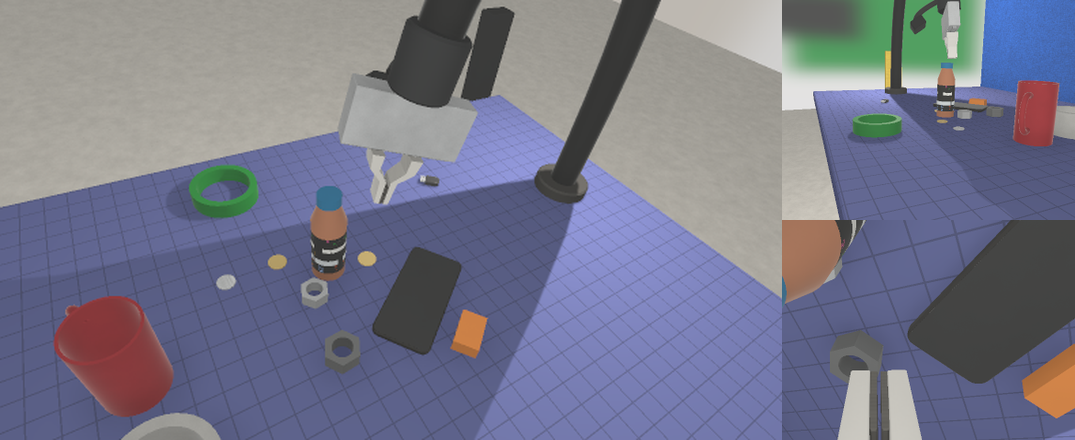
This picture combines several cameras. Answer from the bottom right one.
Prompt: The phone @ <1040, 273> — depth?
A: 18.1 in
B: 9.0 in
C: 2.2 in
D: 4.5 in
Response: B

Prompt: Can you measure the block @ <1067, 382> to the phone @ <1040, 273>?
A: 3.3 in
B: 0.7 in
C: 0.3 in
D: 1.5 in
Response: A

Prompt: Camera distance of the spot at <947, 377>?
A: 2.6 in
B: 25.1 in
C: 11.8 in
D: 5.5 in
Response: C

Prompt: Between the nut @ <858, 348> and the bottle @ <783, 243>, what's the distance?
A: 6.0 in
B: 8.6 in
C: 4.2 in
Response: A

